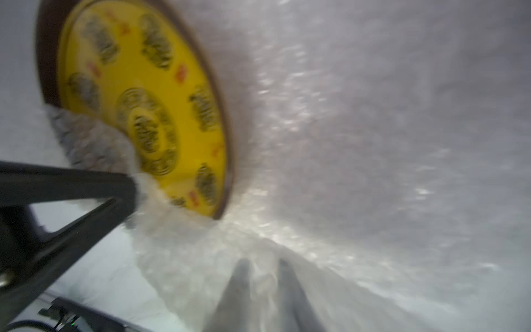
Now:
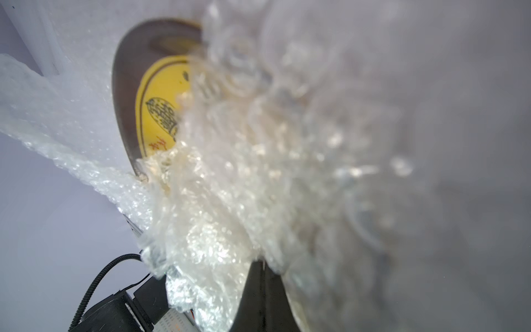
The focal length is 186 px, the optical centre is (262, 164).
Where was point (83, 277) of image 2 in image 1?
out of view
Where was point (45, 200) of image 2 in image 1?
out of view
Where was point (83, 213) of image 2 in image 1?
out of view
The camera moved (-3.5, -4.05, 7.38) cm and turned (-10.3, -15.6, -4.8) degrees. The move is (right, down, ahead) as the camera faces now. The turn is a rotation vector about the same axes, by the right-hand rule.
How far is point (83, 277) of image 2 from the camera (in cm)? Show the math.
Match in image 1: out of view, so can't triangulate
Depth ≈ 46.4 cm
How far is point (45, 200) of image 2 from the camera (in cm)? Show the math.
Match in image 1: out of view, so can't triangulate
Depth ≈ 42.7 cm
